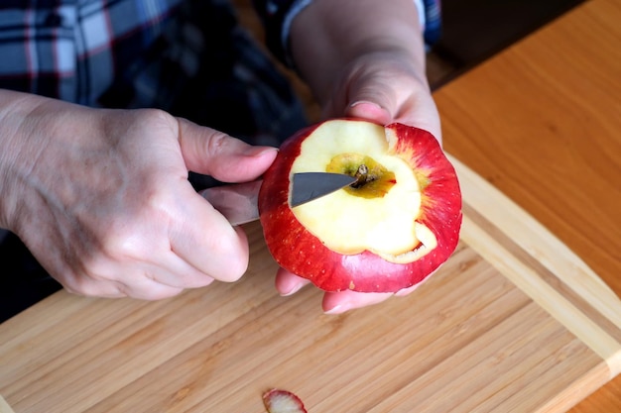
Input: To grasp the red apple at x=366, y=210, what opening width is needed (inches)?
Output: 3.2 inches
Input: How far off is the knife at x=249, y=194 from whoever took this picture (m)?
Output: 0.500 metres
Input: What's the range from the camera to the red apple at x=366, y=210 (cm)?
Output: 47.6 centimetres
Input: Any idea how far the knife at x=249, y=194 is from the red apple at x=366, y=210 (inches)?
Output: 2.1 inches
